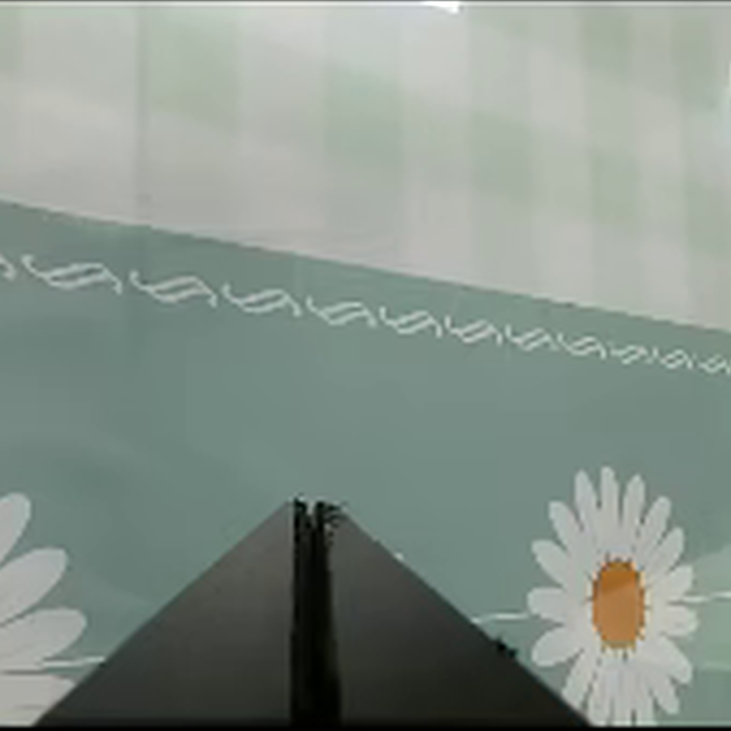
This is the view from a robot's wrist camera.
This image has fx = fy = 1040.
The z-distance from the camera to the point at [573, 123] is 48cm.
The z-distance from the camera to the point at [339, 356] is 37cm.
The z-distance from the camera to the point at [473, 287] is 42cm.
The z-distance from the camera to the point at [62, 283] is 31cm.
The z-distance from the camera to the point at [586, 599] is 44cm.
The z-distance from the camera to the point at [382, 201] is 40cm.
